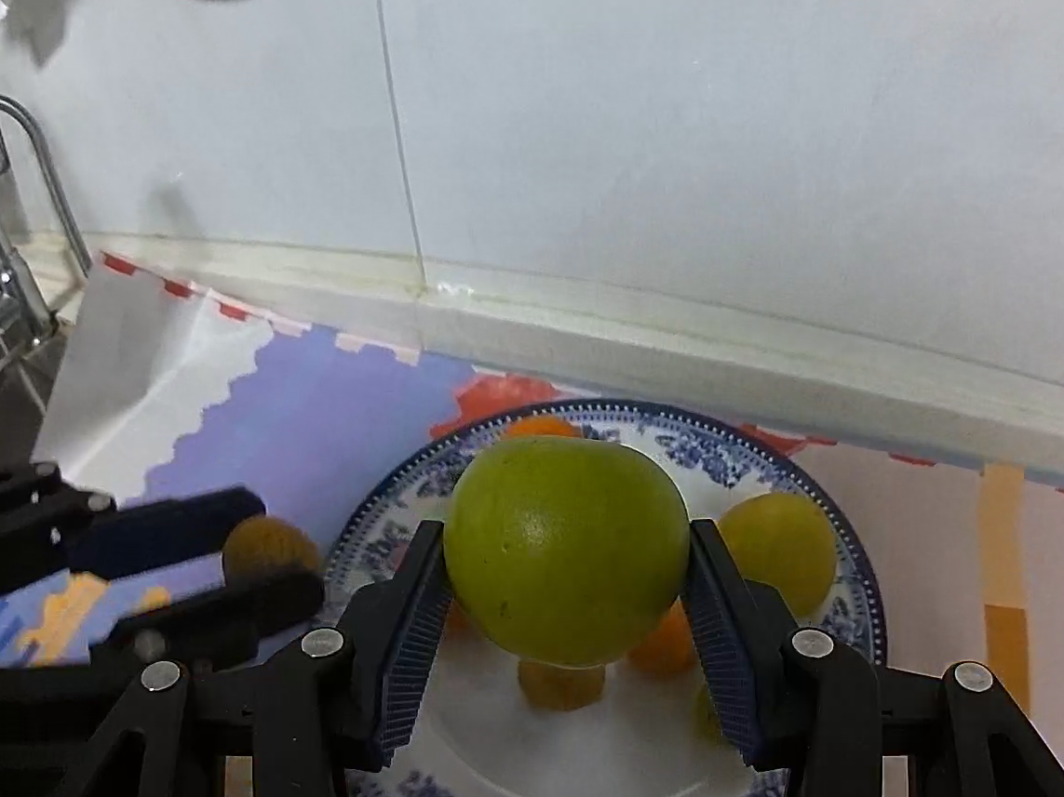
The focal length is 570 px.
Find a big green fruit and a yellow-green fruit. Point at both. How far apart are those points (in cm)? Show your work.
Big green fruit: pixel (565, 551), depth ≈ 9.0 cm
Yellow-green fruit: pixel (776, 558), depth ≈ 17.5 cm
Offset in the image plane ≈ 7.7 cm
Depth offset = 17.5 − 9.0 = 8.5 cm
Total distance = √(offset in the image plane² + depth offset²) = √(7.7² + 8.5²) = 11.5 cm
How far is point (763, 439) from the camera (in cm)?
25.8
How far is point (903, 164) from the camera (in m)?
0.182
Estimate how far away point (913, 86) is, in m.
0.162
